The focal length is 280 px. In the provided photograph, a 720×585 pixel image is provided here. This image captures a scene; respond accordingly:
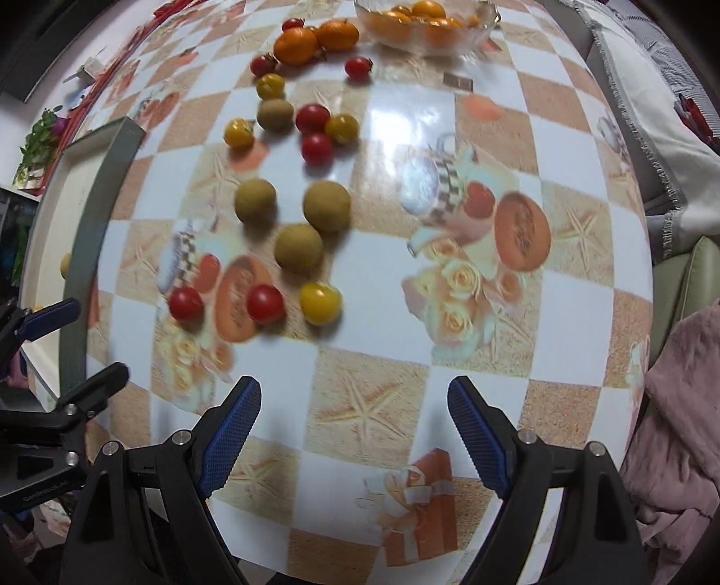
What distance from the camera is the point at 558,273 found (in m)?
0.14

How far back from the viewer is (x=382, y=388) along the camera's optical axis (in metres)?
0.15

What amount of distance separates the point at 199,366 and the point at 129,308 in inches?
3.47

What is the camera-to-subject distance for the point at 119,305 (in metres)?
0.17

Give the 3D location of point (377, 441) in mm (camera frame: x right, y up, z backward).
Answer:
(14, -76, -145)

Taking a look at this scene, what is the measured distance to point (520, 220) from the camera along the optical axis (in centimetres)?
14.4

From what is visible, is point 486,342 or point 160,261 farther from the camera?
point 160,261

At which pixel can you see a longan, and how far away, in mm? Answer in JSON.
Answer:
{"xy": [299, 249], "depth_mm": 137}

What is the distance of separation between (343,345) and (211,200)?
136 millimetres

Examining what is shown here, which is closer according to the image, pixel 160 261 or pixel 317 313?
pixel 317 313

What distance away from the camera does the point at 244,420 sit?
3.55 inches

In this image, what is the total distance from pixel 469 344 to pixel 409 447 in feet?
0.22

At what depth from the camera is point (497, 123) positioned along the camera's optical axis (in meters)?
0.15

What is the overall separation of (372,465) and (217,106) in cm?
30.1

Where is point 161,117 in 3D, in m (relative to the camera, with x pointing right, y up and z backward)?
(-0.199, 0.198, -0.184)

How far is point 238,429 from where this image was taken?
84mm

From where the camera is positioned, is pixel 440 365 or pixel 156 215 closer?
pixel 440 365

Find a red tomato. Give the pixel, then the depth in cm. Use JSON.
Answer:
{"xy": [266, 305], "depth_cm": 14.0}

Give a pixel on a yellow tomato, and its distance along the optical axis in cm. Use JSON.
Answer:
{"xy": [321, 303], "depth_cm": 13.7}

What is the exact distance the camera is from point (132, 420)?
164 mm

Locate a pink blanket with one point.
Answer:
[675,405]
